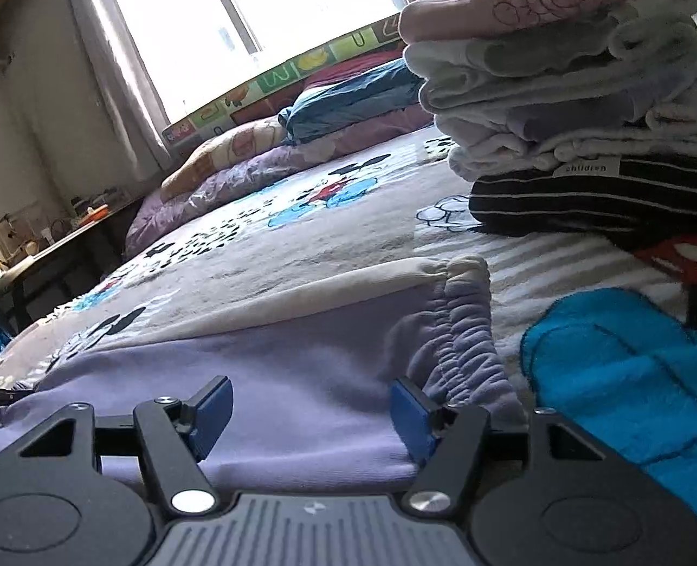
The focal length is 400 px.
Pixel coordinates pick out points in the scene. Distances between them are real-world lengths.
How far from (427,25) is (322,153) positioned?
2.934 feet

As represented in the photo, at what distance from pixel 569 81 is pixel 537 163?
0.062 meters

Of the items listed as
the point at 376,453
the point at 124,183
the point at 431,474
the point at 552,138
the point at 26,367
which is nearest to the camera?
the point at 431,474

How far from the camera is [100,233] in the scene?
188.9 cm

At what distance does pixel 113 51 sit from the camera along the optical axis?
1350 mm

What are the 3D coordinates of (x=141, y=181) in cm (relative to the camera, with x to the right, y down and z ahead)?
(-93.6, -47.4, 163.3)

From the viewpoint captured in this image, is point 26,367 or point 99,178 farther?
point 99,178

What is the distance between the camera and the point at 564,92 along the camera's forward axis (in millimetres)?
189

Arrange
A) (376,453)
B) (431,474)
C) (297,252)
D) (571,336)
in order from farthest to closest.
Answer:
1. (297,252)
2. (571,336)
3. (376,453)
4. (431,474)

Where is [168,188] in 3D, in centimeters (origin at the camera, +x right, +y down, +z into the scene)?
(-66.3, -35.6, 137.1)

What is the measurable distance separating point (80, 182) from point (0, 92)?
867 mm

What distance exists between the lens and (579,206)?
209mm

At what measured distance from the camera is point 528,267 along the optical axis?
0.203 m

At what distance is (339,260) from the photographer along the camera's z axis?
0.334m

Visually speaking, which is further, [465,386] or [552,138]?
[552,138]

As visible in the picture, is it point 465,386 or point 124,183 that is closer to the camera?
point 465,386

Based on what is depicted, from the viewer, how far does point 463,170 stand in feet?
0.938

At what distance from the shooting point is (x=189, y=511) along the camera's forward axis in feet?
0.168

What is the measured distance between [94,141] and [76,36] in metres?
0.579

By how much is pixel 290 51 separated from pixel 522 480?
1.789 m

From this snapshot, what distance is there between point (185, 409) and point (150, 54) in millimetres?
2008

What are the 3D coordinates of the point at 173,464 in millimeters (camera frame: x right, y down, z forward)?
(-31, 33, 63)

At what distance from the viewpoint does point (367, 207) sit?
1.417ft
